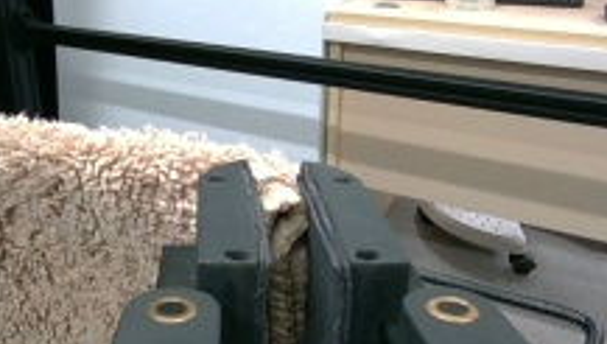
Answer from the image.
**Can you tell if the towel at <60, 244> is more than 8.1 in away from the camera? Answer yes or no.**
No

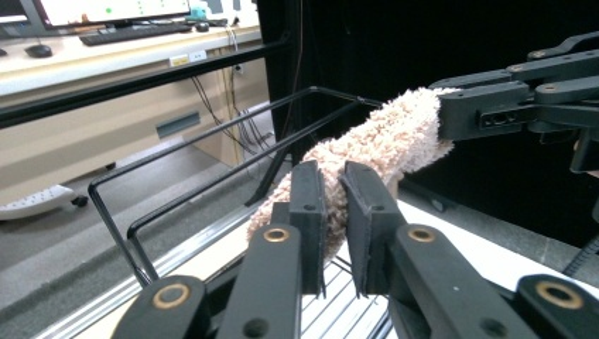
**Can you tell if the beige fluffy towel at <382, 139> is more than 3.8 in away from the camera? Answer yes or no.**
Yes

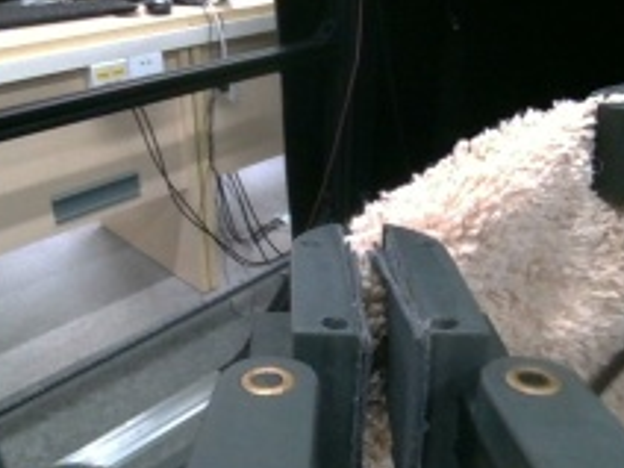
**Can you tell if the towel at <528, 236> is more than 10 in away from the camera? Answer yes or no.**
No

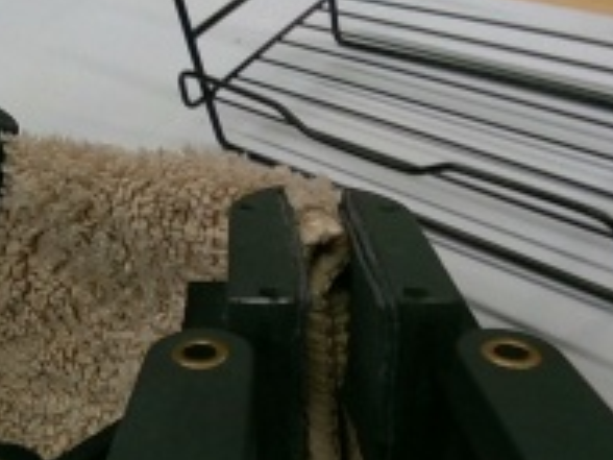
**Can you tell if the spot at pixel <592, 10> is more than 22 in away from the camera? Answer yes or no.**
No

